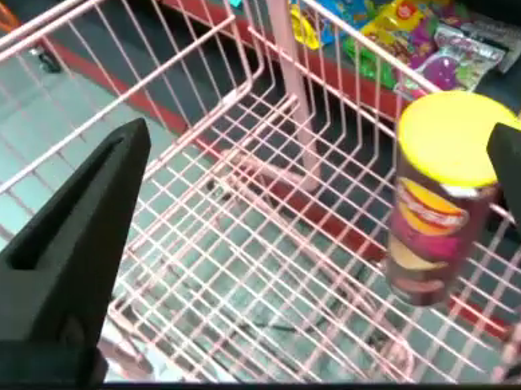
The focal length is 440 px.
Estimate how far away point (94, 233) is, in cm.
9.1
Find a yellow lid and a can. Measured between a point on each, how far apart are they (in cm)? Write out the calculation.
Yellow lid: at (448, 121), depth: about 25.3 cm
Can: at (445, 184), depth: about 23.5 cm
Difference across the image: about 3.6 cm
Depth difference = 25.3 - 23.5 = 1.8 cm
Straight-line distance = sqrt(difference across the image^2 + depth difference^2) = sqrt(3.6^2 + 1.8^2) = 4.0 cm
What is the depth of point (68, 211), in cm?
9.4
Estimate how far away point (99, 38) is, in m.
1.198
